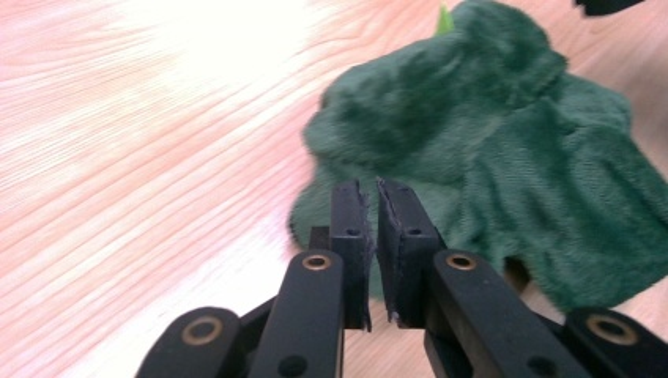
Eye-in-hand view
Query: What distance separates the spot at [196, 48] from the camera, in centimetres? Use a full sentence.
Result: Seen from the camera, the spot at [196, 48] lies at a depth of 22.6 centimetres.
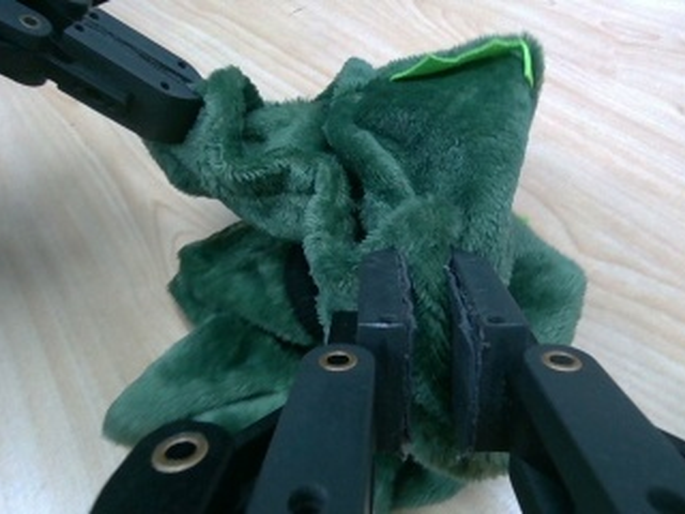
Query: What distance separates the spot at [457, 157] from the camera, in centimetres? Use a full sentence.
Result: Seen from the camera, the spot at [457, 157] lies at a depth of 11.5 centimetres.
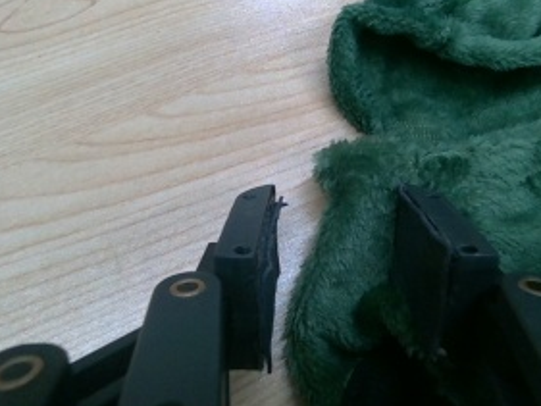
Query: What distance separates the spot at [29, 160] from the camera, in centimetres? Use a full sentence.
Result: Seen from the camera, the spot at [29, 160] lies at a depth of 11.7 centimetres.
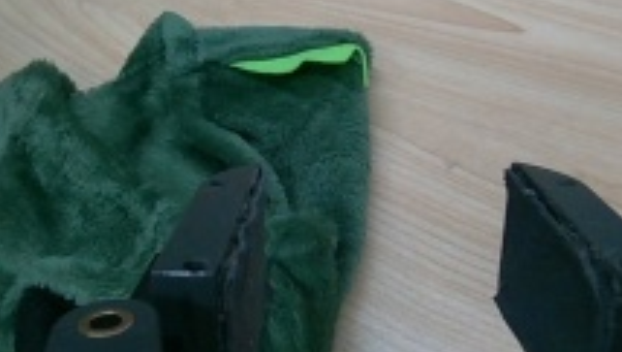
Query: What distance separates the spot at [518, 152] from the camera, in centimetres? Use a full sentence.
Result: Seen from the camera, the spot at [518, 152] lies at a depth of 19.2 centimetres.
